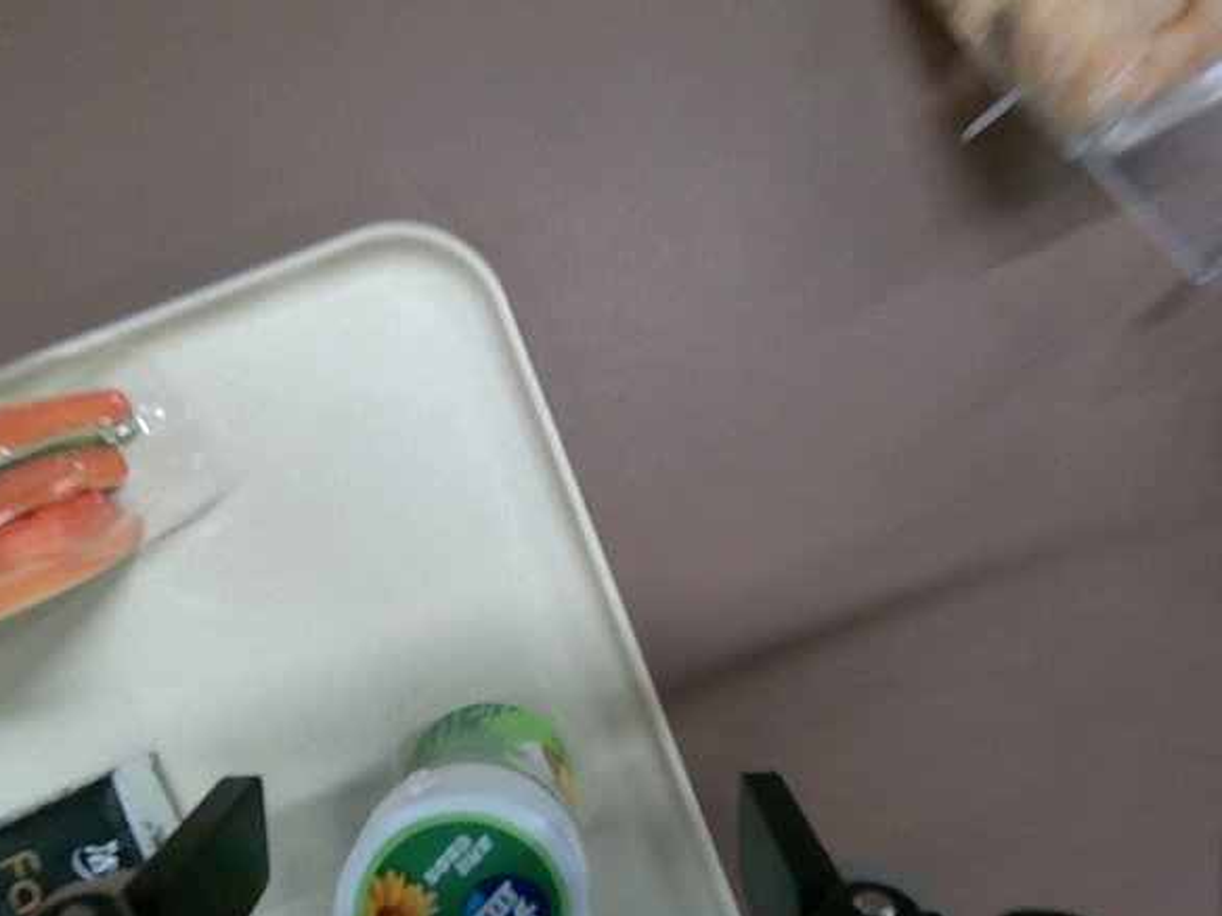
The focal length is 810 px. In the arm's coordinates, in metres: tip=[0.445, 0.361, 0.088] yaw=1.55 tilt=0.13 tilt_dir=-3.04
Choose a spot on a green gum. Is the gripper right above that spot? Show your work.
Green gum: pixel (466, 875)
Going straight down, the gripper lands at: (536, 674)
Gap right in the picture ≈ -0.010 m
Gap up in the picture ≈ -0.024 m
Picture right, in the arm's axes = (cos(yaw), sin(yaw)) = (cos(1.55), sin(1.55)) = (0.021, 1.000)
Picture up, in the arm's axes = (-sin(yaw), cos(yaw)) = (-1.000, 0.021)
Move = gap right · picture right + gap up · picture up = -0.010 · (0.021, 1.000) + (-0.024) · (-1.000, 0.021) = (0.024, -0.011) m
New position = tip + move = (0.445, 0.361) + (0.024, -0.011) = (0.469, 0.350) m
Length of the move = √(0.024² + (-0.011)²) = 0.026 m
Lined up (within 0.02 m)? 0.026 ≥ 0.02, so no
